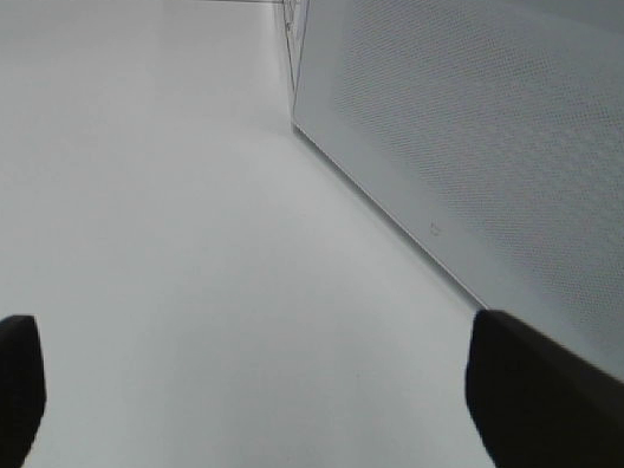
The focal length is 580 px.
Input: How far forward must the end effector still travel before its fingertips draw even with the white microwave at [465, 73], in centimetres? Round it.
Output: 26 centimetres
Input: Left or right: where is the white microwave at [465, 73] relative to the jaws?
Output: right
